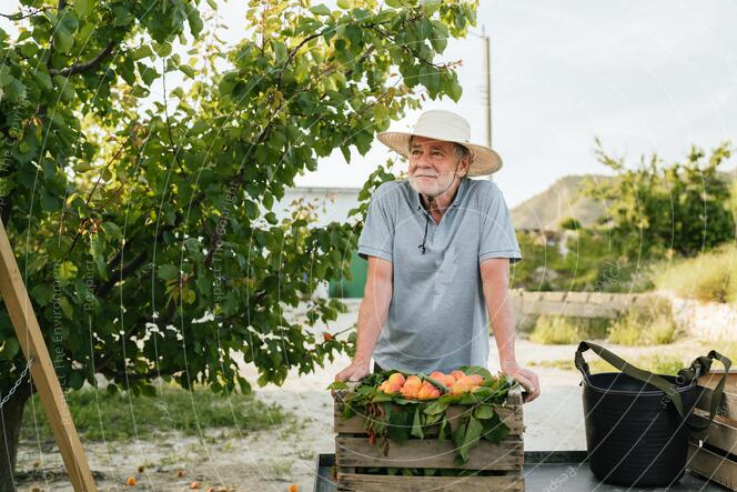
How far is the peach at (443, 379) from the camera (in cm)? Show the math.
Edges: (431, 372), (453, 384)
Physical span ≈ 7.2 cm
Apparent span = sqrt((453 - 431)^2 + (384 - 372)^2) = 25 px
Focal length ≈ 830 px
Distance from the camera = focal length * physical span / apparent span = 830 * 7.2 / 25 = 239.0 cm
